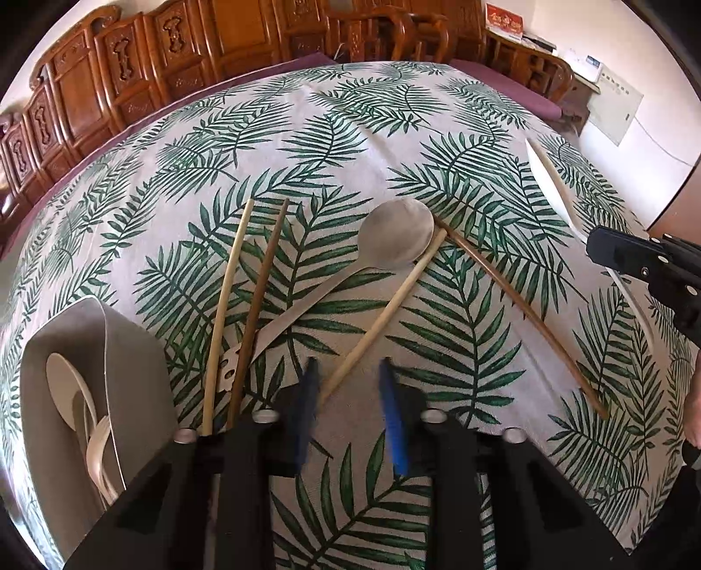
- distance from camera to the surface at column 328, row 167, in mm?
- Estimated at 199mm.
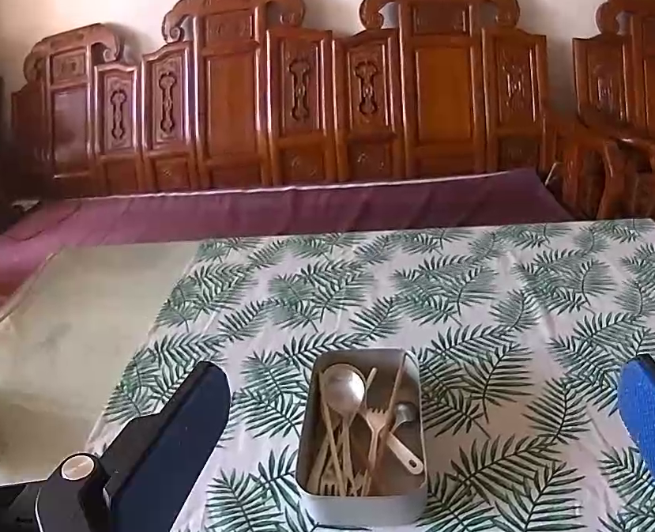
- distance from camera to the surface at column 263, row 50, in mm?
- Estimated at 1487mm.
